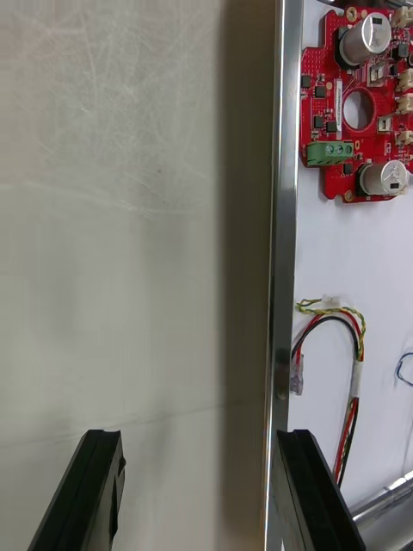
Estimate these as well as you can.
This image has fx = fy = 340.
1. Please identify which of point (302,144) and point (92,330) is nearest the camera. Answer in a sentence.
The nearer one is point (92,330).
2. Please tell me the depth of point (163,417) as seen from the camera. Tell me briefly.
Roughly 16.3 centimeters.
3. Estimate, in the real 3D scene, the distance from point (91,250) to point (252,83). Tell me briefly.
Around 10.5 centimeters, point to point.
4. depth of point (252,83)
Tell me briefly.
Close to 15.5 centimeters.
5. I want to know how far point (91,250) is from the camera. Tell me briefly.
Around 13.5 centimeters.
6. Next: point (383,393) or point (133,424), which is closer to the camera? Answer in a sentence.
Point (133,424) sits closer.
